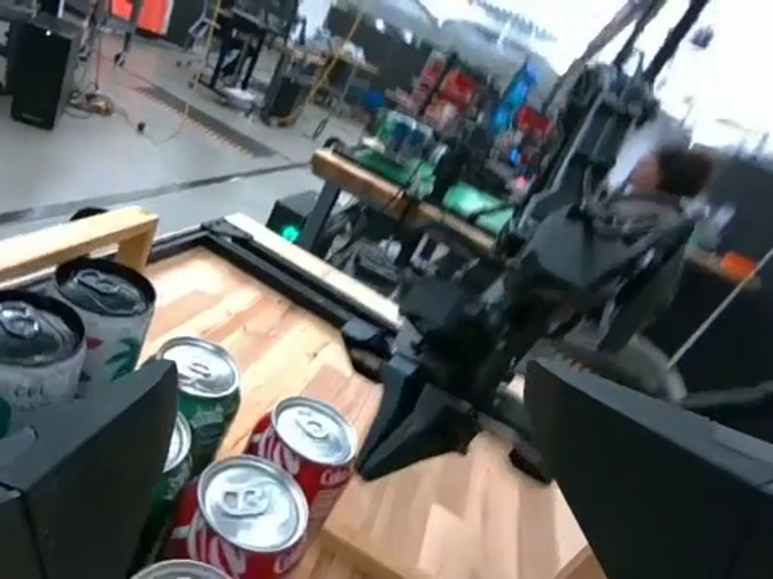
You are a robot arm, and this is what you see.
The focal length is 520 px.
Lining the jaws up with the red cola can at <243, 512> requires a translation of 0.041 m to the left and 0.122 m down.
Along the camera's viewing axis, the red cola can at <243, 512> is 0.241 m out.
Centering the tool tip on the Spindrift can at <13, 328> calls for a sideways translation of 0.141 m to the left.
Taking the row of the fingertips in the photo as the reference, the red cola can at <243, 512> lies below it.
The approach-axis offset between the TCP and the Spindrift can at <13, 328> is 0.113 m.
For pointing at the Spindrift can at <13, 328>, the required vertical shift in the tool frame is down.
